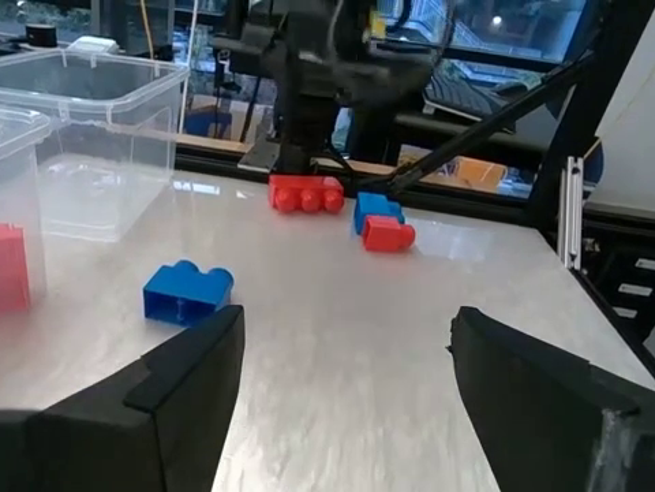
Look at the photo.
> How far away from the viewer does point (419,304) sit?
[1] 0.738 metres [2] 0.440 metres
[2] 0.440 metres
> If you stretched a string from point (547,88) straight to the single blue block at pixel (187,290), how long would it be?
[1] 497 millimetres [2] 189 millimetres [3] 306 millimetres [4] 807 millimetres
[1] 497 millimetres
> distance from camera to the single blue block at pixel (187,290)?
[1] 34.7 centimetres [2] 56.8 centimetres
[1] 34.7 centimetres
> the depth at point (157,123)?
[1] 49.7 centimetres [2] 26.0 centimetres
[1] 49.7 centimetres
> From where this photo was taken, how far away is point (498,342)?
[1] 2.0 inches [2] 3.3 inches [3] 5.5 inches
[2] 3.3 inches
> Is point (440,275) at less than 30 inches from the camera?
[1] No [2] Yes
[2] Yes
